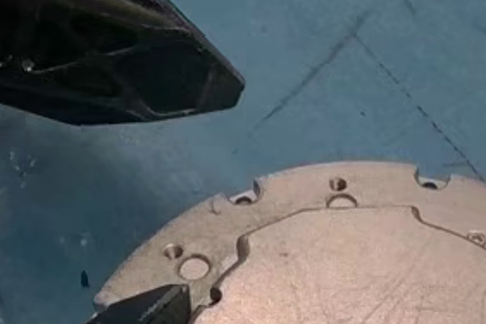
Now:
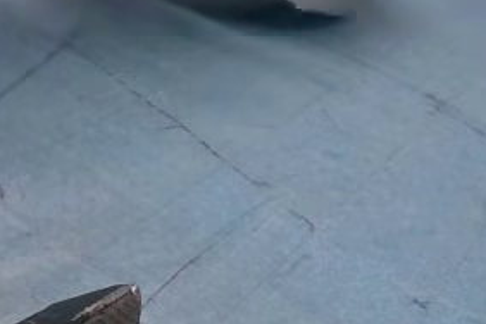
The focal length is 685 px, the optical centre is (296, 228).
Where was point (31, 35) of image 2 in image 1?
[316, 21]
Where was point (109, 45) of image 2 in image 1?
[396, 39]
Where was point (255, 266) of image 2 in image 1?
out of view
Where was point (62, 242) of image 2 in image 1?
hidden
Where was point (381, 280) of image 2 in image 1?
out of view
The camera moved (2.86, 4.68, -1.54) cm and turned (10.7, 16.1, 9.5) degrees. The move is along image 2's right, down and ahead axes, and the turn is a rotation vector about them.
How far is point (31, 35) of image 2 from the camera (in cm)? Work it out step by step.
In image 1: (316, 21)
Lens distortion: small
Corrected for the turn = (316, 21) rotated by (-10.7, -16.1, -9.5) degrees = (99, 165)
Disparity in y = 165 - 35 = 130 px
Pixels from centre = 165 - 228 = -63 px
Depth = (focal length · move down - pixels from centre · move ahead) / disparity = (685 · 4.68 - (-63) · (-1.54)) / 130 = (3205.8 - 97.02) / 130 = 3108.78 / 130 = 23.9 cm
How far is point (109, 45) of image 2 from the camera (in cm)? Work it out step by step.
In image 1: (396, 39)
Lens distortion: small
Corrected for the turn = (396, 39) rotated by (-10.7, -16.1, -9.5) degrees = (181, 174)
Disparity in y = 174 - 45 = 129 px
Pixels from centre = 174 - 228 = -54 px
Depth = (focal length · move down - pixels from centre · move ahead) / disparity = (685 · 4.68 - (-54) · (-1.54)) / 129 = (3205.8 - 83.16) / 129 = 3122.64 / 129 = 24.2 cm
